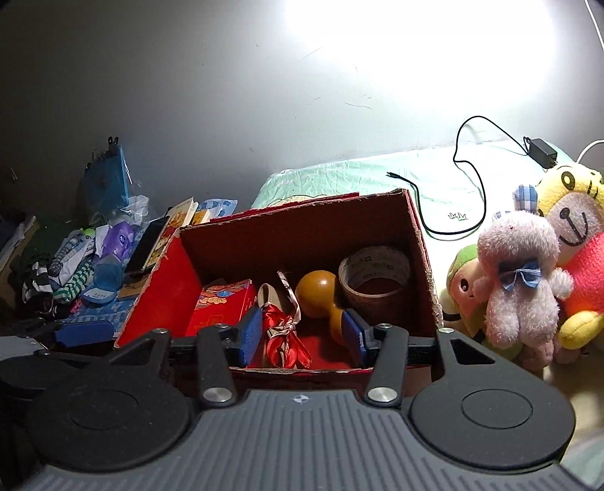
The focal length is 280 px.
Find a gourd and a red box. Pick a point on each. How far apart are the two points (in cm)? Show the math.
Gourd: at (317, 293), depth ≈ 31.7 cm
Red box: at (159, 298), depth ≈ 30.5 cm
Offset in the image plane ≈ 19.1 cm
Depth offset = 31.7 - 30.5 = 1.2 cm
Distance = √(offset in the image plane² + depth offset²) = √(19.1² + 1.2²) = 19.1 cm
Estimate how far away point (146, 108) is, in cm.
63.6
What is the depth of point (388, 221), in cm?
31.1
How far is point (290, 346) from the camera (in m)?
0.284
